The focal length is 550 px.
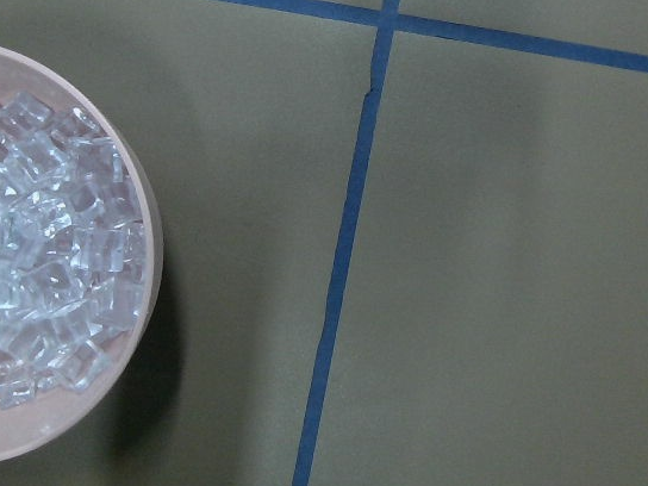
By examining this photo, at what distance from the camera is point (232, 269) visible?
34.9 centimetres

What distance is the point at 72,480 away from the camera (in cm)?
36.1

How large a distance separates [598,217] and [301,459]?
0.240 meters

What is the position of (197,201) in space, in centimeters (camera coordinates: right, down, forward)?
(-8.0, -2.6, 34.7)

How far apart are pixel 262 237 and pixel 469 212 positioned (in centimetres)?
13.0

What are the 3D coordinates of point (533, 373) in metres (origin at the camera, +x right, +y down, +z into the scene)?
(0.130, 0.081, 0.349)

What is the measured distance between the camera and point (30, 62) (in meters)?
0.248

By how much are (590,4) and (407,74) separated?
0.118m

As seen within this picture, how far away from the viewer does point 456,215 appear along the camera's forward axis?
344 millimetres

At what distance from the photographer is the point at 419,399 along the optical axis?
0.352 meters

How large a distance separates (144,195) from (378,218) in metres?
0.149

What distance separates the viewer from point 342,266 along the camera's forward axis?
348 mm

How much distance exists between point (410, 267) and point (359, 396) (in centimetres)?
8.8

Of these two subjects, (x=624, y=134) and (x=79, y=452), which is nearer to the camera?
(x=624, y=134)

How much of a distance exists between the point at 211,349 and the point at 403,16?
0.241 m

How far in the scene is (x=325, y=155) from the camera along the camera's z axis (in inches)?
13.51

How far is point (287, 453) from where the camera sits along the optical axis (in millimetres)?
356

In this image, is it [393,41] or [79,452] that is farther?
[79,452]

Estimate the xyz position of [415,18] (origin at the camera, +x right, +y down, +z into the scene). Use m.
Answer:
(0.056, -0.138, 0.336)

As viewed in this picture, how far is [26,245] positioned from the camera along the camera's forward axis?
11.62 inches
